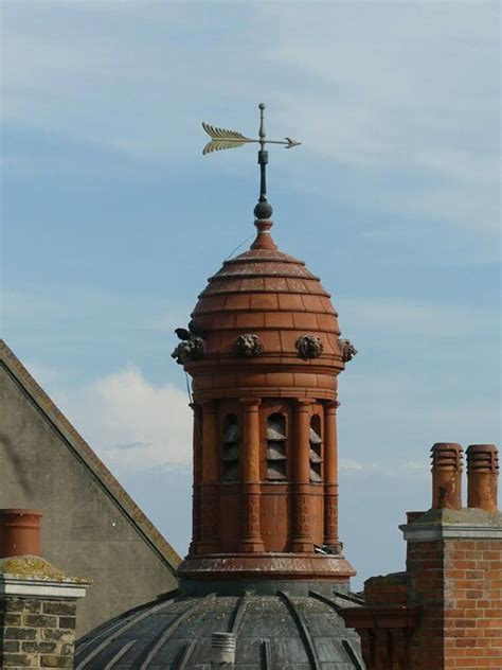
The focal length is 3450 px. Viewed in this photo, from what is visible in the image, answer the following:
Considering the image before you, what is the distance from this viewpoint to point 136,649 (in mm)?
56188

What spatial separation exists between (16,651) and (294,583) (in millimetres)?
19275

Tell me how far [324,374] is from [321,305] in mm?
1241

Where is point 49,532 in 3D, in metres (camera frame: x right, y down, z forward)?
(-4.00, 3.91, 68.38)

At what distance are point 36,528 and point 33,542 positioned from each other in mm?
373

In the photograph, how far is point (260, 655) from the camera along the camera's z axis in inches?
2154

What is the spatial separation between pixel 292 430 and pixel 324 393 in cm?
87

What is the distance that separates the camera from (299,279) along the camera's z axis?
5897cm

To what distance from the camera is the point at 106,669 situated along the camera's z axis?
55.8 m

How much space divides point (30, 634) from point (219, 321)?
2026 cm

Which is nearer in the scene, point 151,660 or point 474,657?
point 474,657

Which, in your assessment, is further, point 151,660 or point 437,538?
point 151,660

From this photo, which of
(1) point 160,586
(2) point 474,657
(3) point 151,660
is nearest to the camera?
(2) point 474,657

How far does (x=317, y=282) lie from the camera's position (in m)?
59.4

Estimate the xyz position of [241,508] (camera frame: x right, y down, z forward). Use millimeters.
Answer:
(-151, 2913, 58062)

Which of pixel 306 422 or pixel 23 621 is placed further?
pixel 306 422

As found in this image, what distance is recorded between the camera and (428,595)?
38.3 m

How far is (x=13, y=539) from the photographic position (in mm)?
40562

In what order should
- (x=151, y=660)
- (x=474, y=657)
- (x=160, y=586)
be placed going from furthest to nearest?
(x=160, y=586)
(x=151, y=660)
(x=474, y=657)

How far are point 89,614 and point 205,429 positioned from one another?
10232 millimetres

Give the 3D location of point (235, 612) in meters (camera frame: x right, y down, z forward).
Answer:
(-0.25, 4.54, 56.62)

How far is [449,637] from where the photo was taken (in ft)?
125

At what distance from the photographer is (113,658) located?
2208 inches
